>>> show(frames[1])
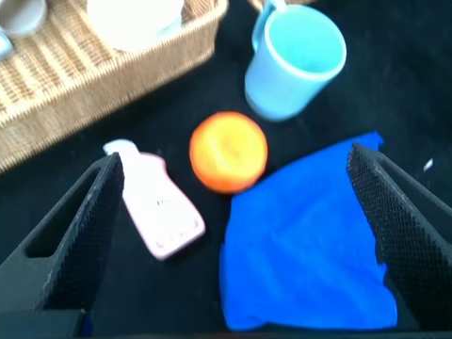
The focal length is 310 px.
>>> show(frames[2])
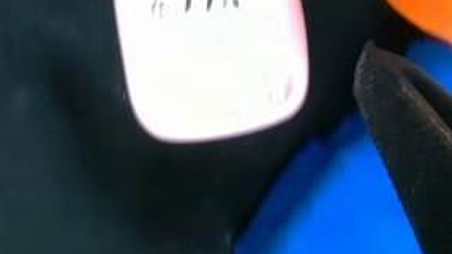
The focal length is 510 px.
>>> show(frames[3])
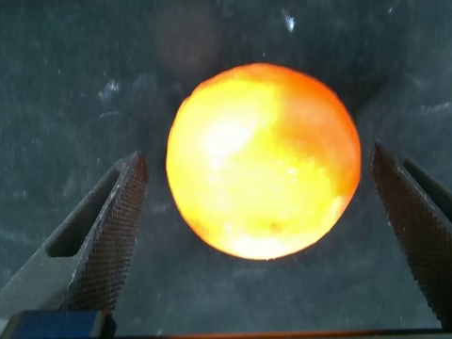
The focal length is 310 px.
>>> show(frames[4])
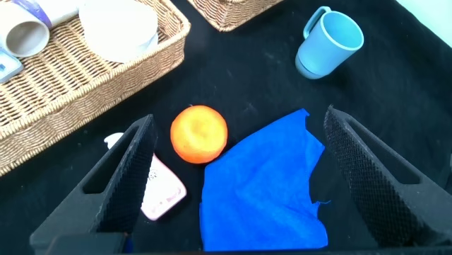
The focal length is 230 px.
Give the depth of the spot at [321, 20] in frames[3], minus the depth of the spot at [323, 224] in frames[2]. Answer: -4.3 cm
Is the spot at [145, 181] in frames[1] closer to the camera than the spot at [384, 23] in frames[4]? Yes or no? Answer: Yes
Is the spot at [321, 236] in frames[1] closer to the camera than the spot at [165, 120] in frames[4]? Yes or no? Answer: Yes
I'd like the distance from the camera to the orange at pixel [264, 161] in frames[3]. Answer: ~9.1 cm
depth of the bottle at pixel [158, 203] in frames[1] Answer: ~26.2 cm
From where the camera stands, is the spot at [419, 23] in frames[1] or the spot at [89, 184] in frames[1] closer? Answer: The spot at [89, 184] in frames[1]
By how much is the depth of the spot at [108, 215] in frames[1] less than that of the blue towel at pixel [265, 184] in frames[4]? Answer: 18.8 cm
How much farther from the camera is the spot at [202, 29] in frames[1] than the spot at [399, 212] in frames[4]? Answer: 23.2 cm
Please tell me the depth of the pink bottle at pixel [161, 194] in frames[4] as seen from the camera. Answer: ~25.8 cm
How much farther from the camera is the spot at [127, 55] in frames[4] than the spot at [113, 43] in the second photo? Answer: 16.7 cm
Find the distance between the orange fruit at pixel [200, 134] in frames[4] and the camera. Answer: ~27.7 cm
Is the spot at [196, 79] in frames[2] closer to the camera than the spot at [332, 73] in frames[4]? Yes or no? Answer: Yes
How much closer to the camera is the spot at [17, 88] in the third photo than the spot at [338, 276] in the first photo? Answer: 14.0 cm
